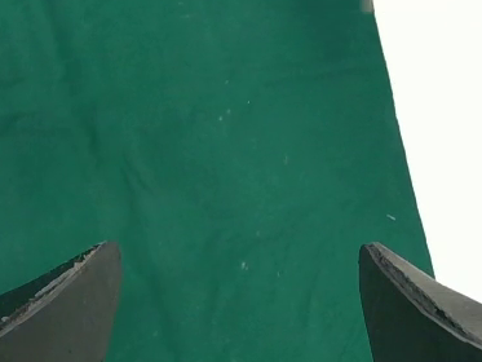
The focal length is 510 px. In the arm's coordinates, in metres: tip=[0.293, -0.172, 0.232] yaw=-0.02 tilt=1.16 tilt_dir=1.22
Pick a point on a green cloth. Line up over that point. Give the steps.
Green cloth: pixel (136, 61)
Going straight down, the gripper lands at: (51, 261)
Offset right in the image: about 0.047 m
Offset up in the image: about 0.145 m
Image right, in the arm's axes = (cos(yaw), sin(yaw)) = (cos(-0.02), sin(-0.02)) = (1.000, -0.020)
Image up, in the arm's axes = (-sin(yaw), cos(yaw)) = (0.020, 1.000)
Move = offset right * image right + offset up * image up = 0.047 * (1.000, -0.020) + 0.145 * (0.020, 1.000) = (0.050, 0.144) m
New position = tip + move = (0.293, -0.172) + (0.050, 0.144) = (0.343, -0.028) m
Length of the move = sqrt(0.050^2 + 0.144^2) = 0.152 m
Lined up to begin with (within 0.02 m)? 0.152 >= 0.02, so no
